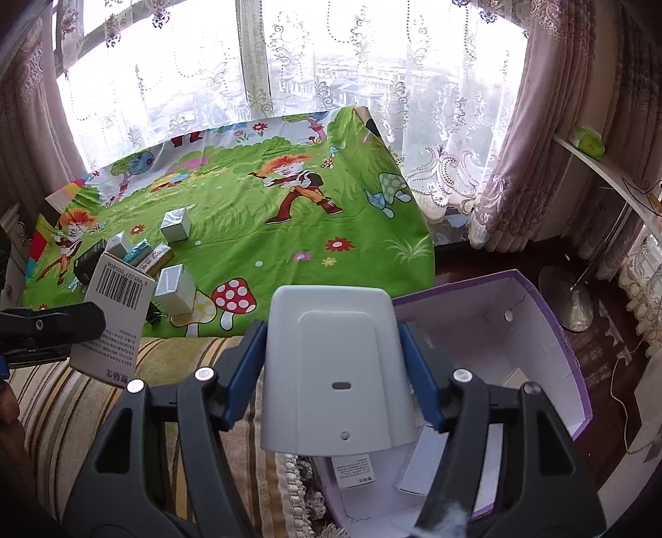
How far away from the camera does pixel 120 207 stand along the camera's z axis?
467 mm

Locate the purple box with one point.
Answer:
(365, 505)

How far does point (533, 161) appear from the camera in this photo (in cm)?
66.8

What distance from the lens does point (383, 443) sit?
2.86 inches

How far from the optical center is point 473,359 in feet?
1.018

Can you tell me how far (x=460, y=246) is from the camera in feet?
3.643

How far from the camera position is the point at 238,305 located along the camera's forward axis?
27.3cm

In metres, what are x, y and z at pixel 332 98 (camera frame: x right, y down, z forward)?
(-0.009, -0.467, 0.646)

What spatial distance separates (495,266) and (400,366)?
3.961ft

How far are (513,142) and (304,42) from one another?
2.569ft

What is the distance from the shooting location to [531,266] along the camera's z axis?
3.405 ft

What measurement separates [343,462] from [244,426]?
0.462 ft

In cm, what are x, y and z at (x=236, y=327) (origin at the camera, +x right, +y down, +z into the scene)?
(-10.5, 7.6, 25.1)

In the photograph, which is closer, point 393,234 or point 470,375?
point 470,375

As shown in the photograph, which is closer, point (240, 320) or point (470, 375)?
point (470, 375)

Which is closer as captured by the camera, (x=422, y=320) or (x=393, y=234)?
(x=422, y=320)

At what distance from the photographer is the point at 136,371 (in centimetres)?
14.1

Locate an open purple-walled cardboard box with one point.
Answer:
(555, 331)

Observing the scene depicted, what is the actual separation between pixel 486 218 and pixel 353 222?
33.33 inches
